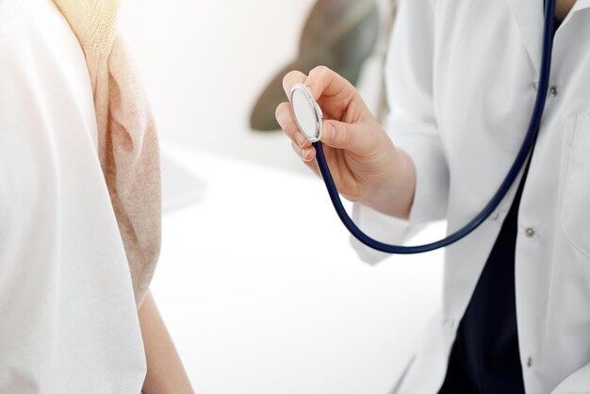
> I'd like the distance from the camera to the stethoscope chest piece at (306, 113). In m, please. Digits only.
0.728
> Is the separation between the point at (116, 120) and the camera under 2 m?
yes
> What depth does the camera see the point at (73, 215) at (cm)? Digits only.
67.4
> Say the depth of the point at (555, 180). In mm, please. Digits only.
848
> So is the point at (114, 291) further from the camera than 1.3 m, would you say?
no
